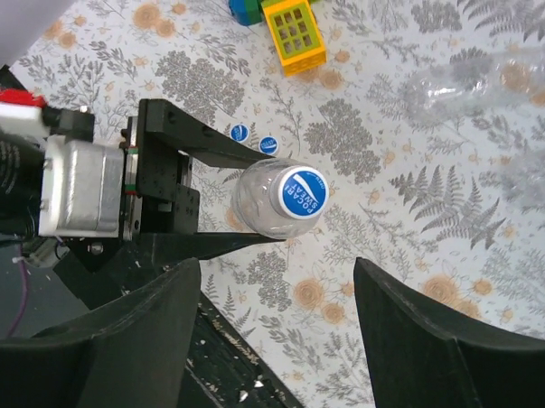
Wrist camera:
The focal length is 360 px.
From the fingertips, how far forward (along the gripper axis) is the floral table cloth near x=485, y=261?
About 18cm.
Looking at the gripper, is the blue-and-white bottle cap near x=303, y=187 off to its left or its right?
Right.
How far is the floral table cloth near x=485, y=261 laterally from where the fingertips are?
27cm right.
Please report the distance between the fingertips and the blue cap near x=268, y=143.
About 38cm.
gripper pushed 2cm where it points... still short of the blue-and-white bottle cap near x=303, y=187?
Yes.
